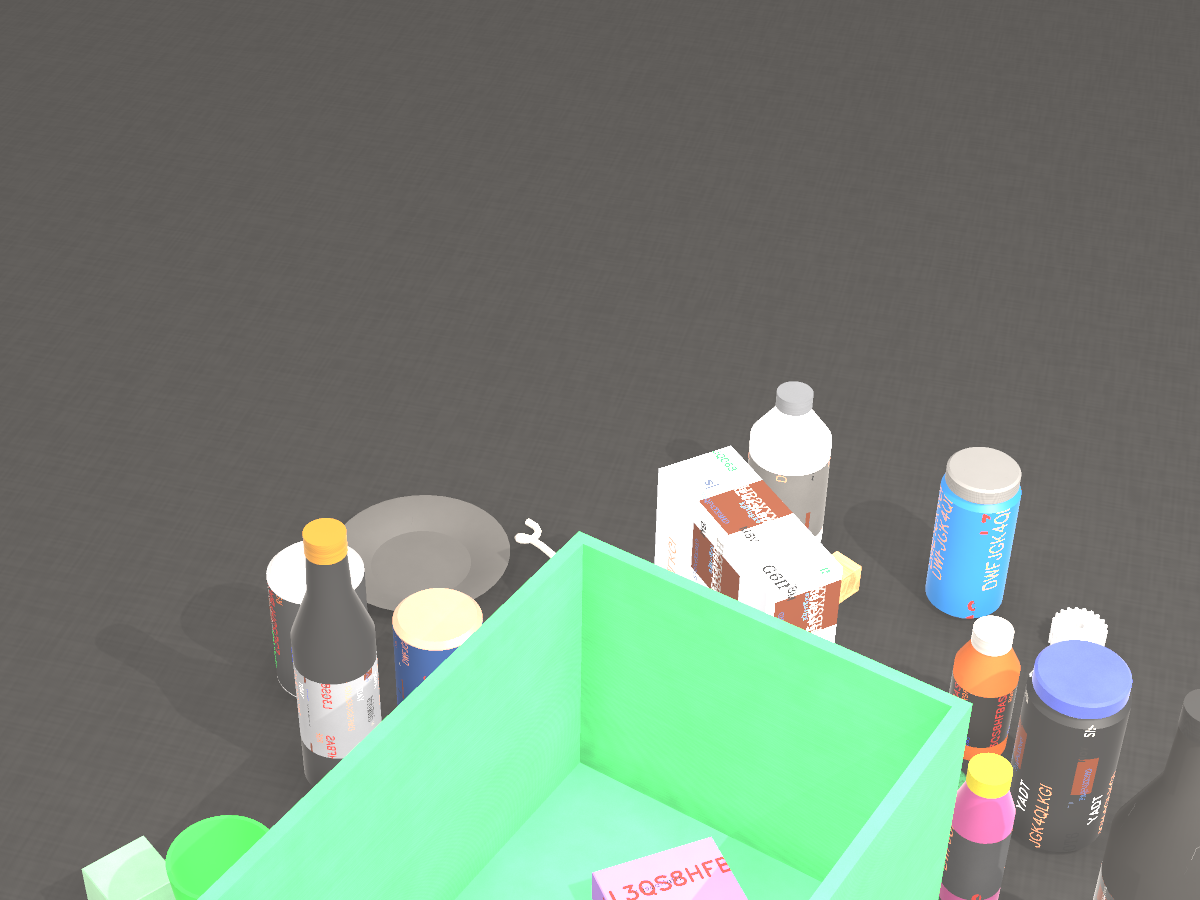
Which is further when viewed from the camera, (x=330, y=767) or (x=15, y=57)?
(x=15, y=57)

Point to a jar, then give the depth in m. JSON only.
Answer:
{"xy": [973, 532], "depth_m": 1.659}

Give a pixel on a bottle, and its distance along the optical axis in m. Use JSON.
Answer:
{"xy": [794, 454], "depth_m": 1.714}

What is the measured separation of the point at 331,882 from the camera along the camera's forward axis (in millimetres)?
1313

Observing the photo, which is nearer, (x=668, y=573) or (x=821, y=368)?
(x=668, y=573)

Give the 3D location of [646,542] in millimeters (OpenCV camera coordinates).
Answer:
(40, 79, 1792)

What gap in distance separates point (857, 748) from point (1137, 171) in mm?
1101

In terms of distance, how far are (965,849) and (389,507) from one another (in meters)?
0.60

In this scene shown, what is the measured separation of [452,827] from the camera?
143.5 centimetres

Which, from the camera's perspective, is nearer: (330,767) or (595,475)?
(330,767)

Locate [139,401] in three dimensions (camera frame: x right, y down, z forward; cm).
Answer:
(-42.4, -4.5, 193.7)

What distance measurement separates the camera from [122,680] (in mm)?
1651

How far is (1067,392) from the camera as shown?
1971 millimetres

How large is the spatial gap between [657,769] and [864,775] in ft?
0.60

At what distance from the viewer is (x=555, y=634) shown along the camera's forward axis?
146.7 centimetres

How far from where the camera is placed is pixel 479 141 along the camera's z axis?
2321 mm

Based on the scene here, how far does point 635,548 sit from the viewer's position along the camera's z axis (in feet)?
5.86

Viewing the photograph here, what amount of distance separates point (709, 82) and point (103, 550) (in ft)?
3.27

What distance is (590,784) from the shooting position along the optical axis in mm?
1569
